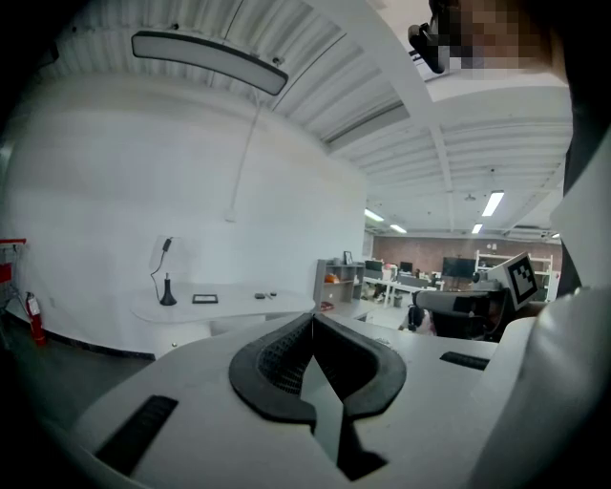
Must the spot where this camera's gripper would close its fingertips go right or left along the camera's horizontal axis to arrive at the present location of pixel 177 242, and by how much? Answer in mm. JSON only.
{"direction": "left", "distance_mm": 665}

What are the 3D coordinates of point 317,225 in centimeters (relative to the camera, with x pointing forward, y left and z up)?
(165.8, -11.1, 21.5)

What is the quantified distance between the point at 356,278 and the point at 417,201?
2533 mm

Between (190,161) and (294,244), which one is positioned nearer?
(190,161)

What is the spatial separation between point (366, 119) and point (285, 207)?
1.314 metres

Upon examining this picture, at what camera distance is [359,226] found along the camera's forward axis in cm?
217.9

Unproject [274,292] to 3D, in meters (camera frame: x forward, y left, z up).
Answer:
(1.077, 0.260, -0.377)

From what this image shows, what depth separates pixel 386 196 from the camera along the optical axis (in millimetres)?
2946

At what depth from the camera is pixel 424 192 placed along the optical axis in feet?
7.829

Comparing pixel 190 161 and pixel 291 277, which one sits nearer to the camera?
pixel 190 161

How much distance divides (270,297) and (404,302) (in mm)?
4499

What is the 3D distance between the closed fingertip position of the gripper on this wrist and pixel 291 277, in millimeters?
1425

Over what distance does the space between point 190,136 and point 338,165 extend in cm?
172.5

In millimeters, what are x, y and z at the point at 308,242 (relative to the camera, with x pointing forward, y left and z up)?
(1598, -11, 25)

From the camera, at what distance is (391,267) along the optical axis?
3.727m

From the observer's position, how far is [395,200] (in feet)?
9.961

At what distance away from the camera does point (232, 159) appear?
1057 mm

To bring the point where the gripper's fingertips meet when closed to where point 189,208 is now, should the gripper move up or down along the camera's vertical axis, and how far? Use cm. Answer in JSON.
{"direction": "up", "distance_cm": 32.6}

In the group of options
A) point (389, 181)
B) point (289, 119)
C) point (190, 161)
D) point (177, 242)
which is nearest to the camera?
point (177, 242)

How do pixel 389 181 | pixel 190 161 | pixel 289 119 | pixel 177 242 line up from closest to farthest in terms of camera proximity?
pixel 177 242, pixel 190 161, pixel 289 119, pixel 389 181

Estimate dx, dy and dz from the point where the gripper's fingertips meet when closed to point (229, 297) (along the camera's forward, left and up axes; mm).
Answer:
(761, 534, -305)

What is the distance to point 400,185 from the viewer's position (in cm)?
239.8

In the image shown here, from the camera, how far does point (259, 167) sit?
1.207m

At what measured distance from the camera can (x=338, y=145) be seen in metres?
1.547

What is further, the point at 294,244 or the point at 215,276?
the point at 294,244

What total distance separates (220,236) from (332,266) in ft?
4.306

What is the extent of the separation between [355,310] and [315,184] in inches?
64.16
